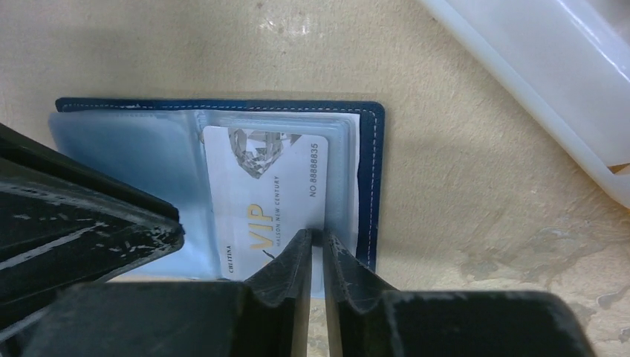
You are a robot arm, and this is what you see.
(1) Quick check: how far is point (335, 210) from point (374, 271), in inches? Leave out the unit.
Solution: 1.6
(2) Quick check: how far is point (117, 25) from point (612, 331), in inches? Leave out the unit.
Solution: 10.5
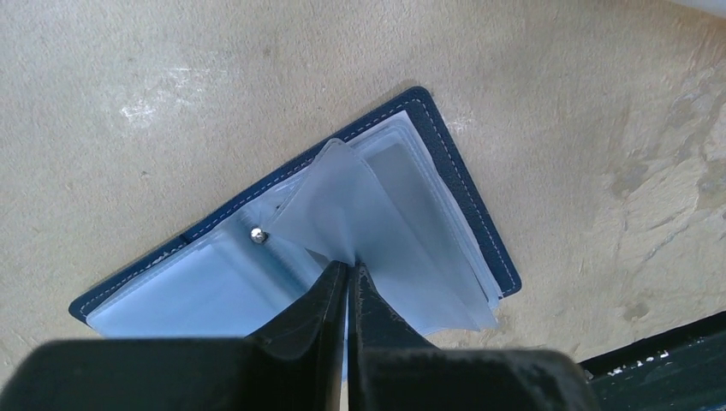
(3) Quick check: how far is point (496, 55) from point (434, 151), in inches? Leave out the unit.
Solution: 1.5
(4) Quick check: how far is point (74, 190) from point (551, 185), in inches? Leave out the unit.
Solution: 7.1
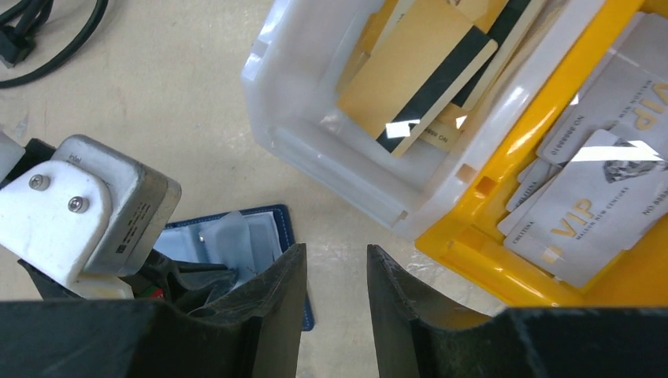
(5) Quick check: how far is point (637, 37) from point (380, 26), in inches? Leave out the unit.
Solution: 5.3
(6) Quick check: how far is point (39, 202) from point (128, 213), in inches? Leave out the unit.
Solution: 1.1
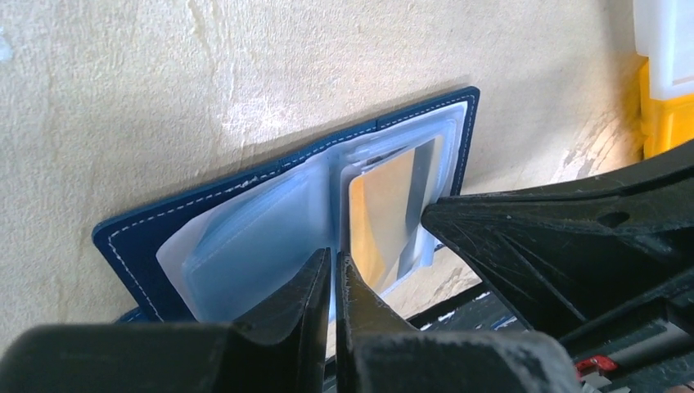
(7) Quick check: how far is point (525, 25) from point (187, 264), in inches? Leave out the unit.
Solution: 7.3
(8) Quick check: how far is point (346, 178) from point (76, 114), in inches? Leave out the unit.
Solution: 3.5
